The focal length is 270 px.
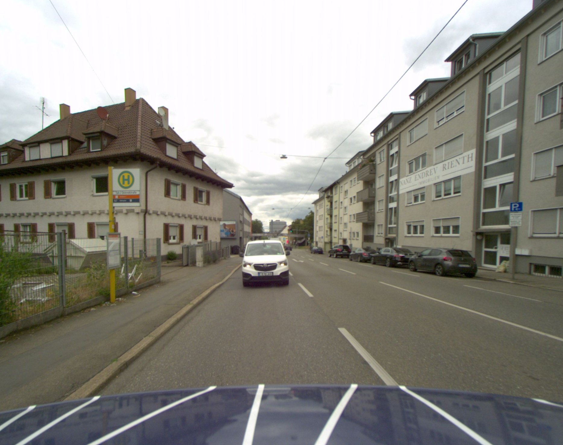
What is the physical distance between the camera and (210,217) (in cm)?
2247

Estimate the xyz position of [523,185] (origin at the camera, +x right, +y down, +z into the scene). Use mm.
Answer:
(12064, -1755, 14935)

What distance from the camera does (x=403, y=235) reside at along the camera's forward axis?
2684 centimetres

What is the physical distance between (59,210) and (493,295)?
76.1ft

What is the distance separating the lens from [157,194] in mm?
16761

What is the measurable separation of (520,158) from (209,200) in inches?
763

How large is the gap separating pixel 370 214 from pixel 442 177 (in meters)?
12.3

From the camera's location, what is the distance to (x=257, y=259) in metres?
10.3

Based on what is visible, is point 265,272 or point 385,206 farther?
point 385,206

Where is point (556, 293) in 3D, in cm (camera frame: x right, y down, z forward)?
(998, 265, 1060)

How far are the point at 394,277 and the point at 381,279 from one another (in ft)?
5.21

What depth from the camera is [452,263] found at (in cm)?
1405

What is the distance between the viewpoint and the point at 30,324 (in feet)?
13.9

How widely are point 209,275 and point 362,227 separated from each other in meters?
27.7

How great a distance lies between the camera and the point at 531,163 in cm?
1469

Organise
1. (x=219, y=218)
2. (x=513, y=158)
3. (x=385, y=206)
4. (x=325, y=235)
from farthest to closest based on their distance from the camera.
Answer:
(x=325, y=235) > (x=385, y=206) > (x=219, y=218) > (x=513, y=158)

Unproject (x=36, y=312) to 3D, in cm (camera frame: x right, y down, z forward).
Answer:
(-472, 171, 481)

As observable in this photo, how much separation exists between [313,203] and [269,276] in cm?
6604

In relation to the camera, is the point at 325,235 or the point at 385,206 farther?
the point at 325,235

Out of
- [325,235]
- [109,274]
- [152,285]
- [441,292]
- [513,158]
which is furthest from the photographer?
[325,235]

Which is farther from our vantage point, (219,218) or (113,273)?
(219,218)

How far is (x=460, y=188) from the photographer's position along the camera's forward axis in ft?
65.3

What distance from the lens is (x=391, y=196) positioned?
30.1 m
